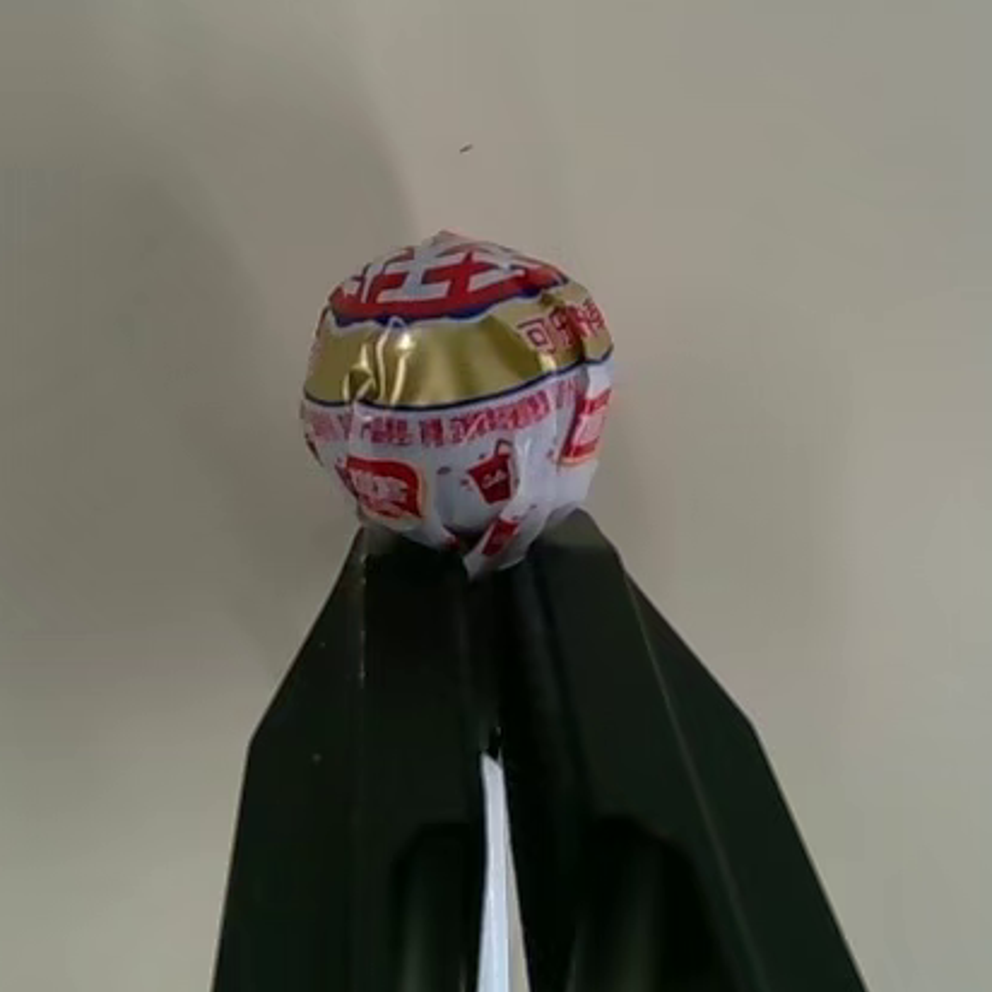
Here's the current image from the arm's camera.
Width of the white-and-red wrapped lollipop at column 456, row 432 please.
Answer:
About 1.0 in
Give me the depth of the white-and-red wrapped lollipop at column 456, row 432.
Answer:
About 2.9 in
